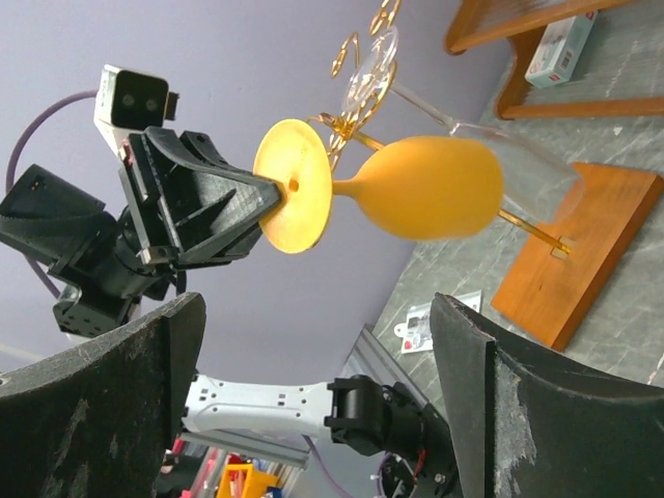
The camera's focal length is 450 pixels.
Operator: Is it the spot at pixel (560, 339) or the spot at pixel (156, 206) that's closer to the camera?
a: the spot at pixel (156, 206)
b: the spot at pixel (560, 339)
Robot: a
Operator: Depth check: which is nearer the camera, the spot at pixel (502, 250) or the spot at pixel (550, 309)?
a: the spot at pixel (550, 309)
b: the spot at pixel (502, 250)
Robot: a
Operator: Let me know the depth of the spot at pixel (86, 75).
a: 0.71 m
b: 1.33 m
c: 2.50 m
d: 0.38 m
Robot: a
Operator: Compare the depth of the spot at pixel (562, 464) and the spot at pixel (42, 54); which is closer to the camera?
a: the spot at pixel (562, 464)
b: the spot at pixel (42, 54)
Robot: a
